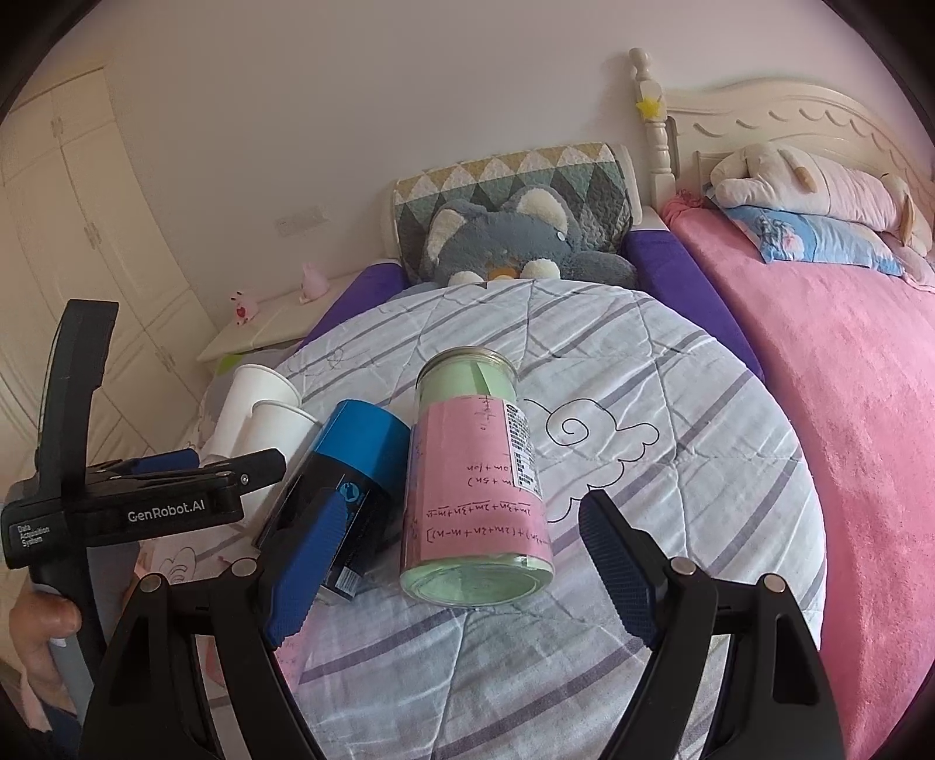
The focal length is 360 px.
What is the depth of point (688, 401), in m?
0.208
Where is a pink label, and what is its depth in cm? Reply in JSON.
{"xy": [472, 491], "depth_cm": 14.0}
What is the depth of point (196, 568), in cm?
21.3
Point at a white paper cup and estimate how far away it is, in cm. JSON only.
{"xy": [255, 383], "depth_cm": 26.9}
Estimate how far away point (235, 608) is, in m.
0.055
